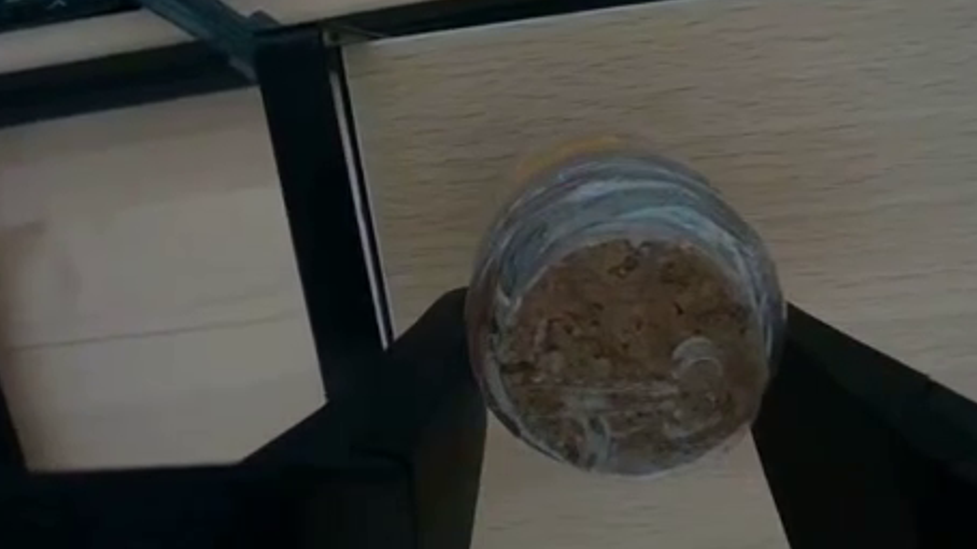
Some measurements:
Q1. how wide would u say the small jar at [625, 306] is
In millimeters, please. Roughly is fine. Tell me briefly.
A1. roughly 39 mm

